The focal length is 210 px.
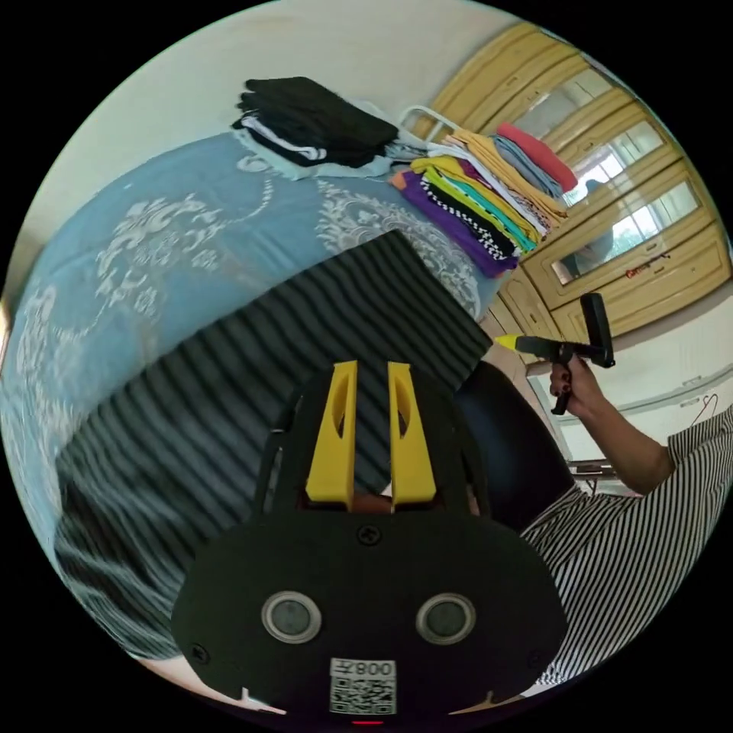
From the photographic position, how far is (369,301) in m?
0.341

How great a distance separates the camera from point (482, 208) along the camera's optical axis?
44.4 centimetres

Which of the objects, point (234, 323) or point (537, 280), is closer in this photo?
point (234, 323)

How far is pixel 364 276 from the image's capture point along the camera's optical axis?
34.9 cm

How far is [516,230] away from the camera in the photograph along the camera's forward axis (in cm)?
42.4

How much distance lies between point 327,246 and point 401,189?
386 mm

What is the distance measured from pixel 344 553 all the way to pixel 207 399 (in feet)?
0.817

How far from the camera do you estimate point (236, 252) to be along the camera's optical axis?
0.298 m

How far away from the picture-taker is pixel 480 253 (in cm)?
52.5

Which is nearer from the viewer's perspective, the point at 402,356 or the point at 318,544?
the point at 318,544

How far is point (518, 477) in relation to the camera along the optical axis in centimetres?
31.7

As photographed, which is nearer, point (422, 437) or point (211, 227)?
point (422, 437)

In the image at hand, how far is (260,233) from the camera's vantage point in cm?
32.4

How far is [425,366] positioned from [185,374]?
35.2 cm

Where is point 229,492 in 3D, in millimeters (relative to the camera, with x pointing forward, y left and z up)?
(195, 164, -140)

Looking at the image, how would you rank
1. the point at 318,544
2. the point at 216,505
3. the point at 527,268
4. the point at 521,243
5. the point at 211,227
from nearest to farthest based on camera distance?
the point at 318,544 → the point at 216,505 → the point at 211,227 → the point at 521,243 → the point at 527,268

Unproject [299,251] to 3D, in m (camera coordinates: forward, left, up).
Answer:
(0.347, 0.130, 0.224)

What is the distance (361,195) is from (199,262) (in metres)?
0.431

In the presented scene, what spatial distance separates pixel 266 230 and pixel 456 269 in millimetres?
470

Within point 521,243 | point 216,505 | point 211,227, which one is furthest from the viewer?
point 521,243

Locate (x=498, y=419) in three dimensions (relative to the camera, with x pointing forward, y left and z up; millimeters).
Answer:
(364, -248, -89)

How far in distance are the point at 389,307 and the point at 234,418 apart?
288 mm

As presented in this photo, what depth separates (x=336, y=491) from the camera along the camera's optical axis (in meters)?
0.062
